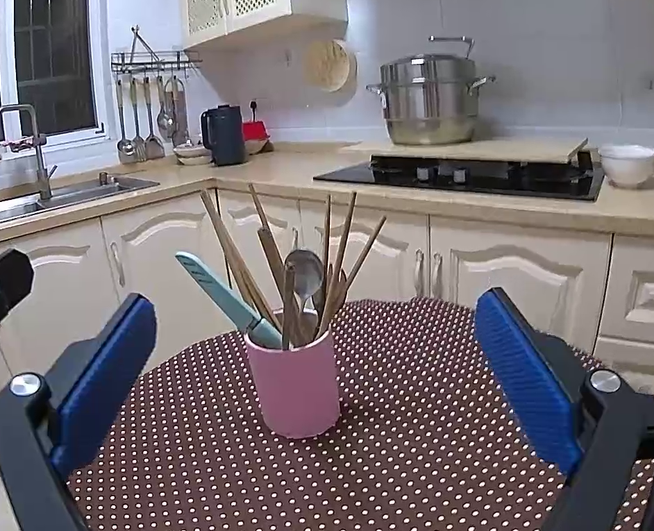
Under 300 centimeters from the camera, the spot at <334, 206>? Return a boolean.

True

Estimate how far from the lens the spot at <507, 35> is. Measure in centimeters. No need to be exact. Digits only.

113

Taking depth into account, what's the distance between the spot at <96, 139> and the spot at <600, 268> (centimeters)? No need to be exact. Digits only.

184

